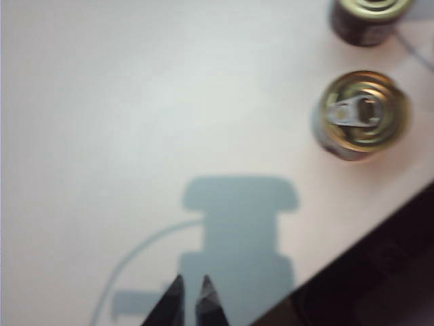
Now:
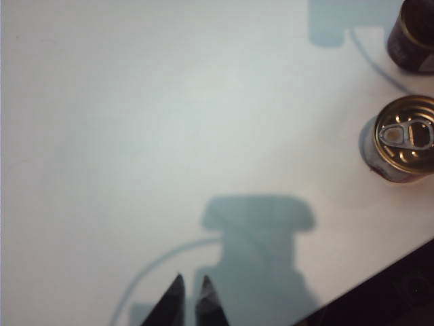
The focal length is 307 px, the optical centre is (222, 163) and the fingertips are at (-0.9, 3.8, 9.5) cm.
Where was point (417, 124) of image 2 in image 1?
[362, 100]
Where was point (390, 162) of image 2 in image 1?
[339, 142]
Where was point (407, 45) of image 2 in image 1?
[347, 18]
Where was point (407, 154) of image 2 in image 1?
[355, 132]
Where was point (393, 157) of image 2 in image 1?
[342, 136]
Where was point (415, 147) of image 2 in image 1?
[361, 124]
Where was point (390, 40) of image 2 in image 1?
[331, 14]
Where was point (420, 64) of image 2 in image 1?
[364, 37]
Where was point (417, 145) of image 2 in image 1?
[363, 122]
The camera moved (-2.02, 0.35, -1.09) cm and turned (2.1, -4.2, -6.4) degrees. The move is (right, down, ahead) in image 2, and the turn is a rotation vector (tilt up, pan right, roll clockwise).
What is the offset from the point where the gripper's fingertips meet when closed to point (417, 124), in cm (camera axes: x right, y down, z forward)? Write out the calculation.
Same point in image 1: (362, 100)
Lens distortion: small
Corrected for the turn = (362, 100) rotated by (-2.1, 4.2, 6.4) degrees = (395, 127)
Shift in x = 395 - 417 = -22 px
Pixels from centre = 395 - 222 = 173 px
Depth = (focal length × move right - pixels from centre × move ahead) / shift = (307 × (-2.02) - 173 × (-1.09)) / (-22) = (-620.14 - (-188.57)) / (-22) = -431.57 / (-22) = 19.6 cm
Right of the camera = (x - centre x) × depth / focal length = (417 - 222) × 19.6 / 307 = 12.4 cm
Down from the camera = (y - centre y) × depth / focal length = (124 - 163) × 19.6 / 307 = -2.5 cm
From the fingertips = (right, down, depth) - fingertips = (12.4, -2.5, 19.6) - (-0.9, 3.8, 9.5) = (13.3, -6.3, 10.1) cm
Would closing now pinch that exact spot? no
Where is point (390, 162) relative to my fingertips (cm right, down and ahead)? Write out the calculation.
Same point in image 1: (339, 142)
Lens distortion: small
Corrected for the turn = (339, 142) rotated by (-2.1, 4.2, 6.4) degrees = (366, 168)
Shift in x = 366 - 390 = -24 px
Pixels from centre = 366 - 222 = 144 px
Depth = (focal length × move right - pixels from centre × move ahead) / shift = (307 × (-2.02) - 144 × (-1.09)) / (-24) = (-620.14 - (-156.96)) / (-24) = -463.18 / (-24) = 19.3 cm
Right of the camera ≈ 10.4 cm
Down from the camera ≈ -0.1 cm
From the fingertips = (right, down, depth) - fingertips = (10.4, -0.1, 19.3) - (-0.9, 3.8, 9.5) = (11.3, -3.9, 9.8) cm
Would closing now pinch that exact spot? no
